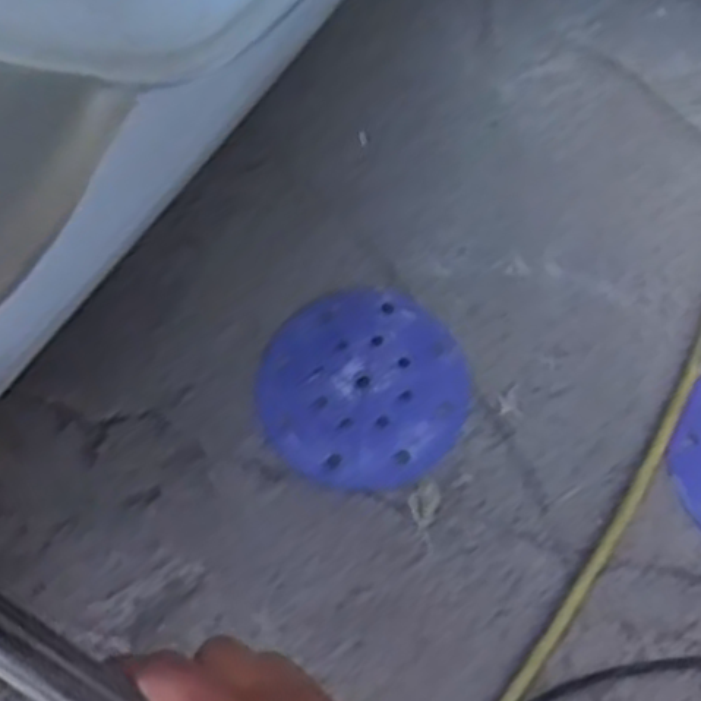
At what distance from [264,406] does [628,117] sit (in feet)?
1.255

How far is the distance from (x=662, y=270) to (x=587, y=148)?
0.408ft

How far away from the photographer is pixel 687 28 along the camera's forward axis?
90.6 centimetres

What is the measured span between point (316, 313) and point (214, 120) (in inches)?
10.51

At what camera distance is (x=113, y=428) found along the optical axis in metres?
0.749

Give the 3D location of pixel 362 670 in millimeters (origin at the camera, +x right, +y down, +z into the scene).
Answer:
(7, 193, 674)

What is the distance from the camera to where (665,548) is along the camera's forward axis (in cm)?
69.8

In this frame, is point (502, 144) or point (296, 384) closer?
point (296, 384)

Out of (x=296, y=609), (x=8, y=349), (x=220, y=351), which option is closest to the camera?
(x=8, y=349)

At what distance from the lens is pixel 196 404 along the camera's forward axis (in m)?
0.755

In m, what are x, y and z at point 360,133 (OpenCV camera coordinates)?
(0.008, -0.173, 0.855)

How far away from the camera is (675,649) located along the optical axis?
26.57 inches

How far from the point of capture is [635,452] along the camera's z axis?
733 millimetres

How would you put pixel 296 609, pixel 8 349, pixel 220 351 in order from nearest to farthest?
pixel 8 349, pixel 296 609, pixel 220 351

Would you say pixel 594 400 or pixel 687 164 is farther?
pixel 687 164

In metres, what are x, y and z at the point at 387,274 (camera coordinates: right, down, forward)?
(0.027, -0.057, 0.799)

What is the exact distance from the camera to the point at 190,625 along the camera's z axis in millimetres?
693

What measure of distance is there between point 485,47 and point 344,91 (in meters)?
0.134

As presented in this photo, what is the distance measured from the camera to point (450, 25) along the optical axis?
0.895 m

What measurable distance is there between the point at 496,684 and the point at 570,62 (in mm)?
505

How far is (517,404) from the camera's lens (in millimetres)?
742

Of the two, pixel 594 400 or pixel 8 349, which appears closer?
pixel 8 349

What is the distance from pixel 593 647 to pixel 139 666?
342mm
